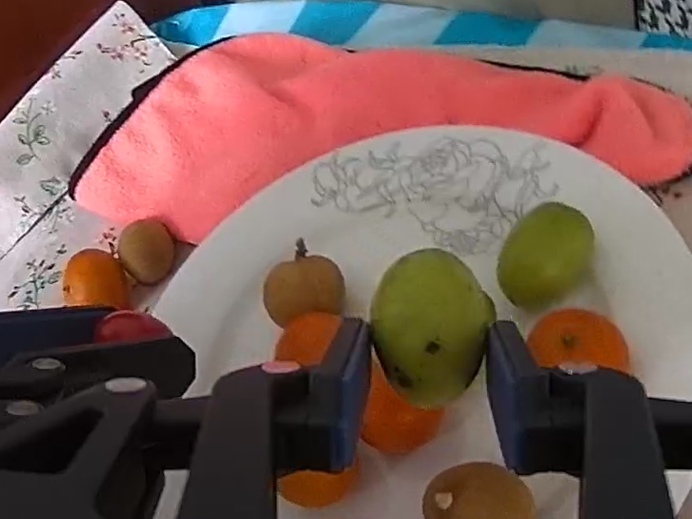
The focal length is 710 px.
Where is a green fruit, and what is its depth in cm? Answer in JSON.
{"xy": [431, 309], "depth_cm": 14.0}
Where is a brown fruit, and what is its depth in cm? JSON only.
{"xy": [309, 283], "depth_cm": 23.9}
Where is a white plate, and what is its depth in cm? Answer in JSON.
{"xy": [373, 201], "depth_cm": 28.0}
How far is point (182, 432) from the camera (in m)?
0.087
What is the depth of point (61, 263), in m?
0.339
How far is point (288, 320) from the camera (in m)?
0.238
